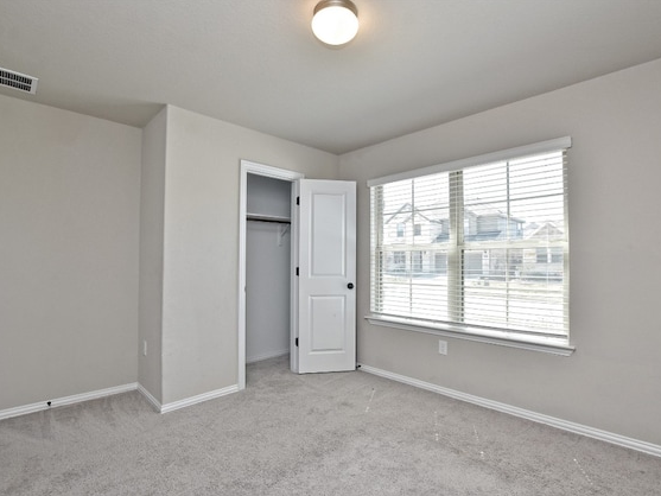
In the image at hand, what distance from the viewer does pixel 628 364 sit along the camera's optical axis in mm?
2324

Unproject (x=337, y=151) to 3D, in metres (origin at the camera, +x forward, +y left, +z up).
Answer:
(4.25, -0.09, 1.18)

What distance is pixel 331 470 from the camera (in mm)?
2074

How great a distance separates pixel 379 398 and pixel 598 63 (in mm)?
3042

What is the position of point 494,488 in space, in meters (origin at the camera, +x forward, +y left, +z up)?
(1.90, -0.90, -1.32)

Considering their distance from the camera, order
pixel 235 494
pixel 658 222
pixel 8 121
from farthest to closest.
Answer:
pixel 8 121 → pixel 658 222 → pixel 235 494

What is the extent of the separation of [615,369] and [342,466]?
6.46 feet

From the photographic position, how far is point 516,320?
9.21 feet

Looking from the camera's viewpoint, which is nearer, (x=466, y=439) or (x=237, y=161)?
(x=466, y=439)

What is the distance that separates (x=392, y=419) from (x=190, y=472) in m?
1.47

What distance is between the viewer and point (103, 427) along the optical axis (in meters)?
2.61

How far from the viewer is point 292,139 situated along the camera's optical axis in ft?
12.6

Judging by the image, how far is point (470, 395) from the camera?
121 inches

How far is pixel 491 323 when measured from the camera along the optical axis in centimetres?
294

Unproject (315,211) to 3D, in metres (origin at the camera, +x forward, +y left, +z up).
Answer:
(3.91, 0.17, 0.40)

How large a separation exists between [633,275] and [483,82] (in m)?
1.69

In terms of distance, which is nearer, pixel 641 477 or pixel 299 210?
pixel 641 477

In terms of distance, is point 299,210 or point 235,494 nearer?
point 235,494

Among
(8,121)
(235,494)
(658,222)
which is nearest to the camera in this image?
(235,494)

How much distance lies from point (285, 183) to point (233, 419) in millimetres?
2973

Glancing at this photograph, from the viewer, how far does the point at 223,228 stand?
132 inches

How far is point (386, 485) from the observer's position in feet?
6.32

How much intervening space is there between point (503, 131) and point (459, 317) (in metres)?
1.67
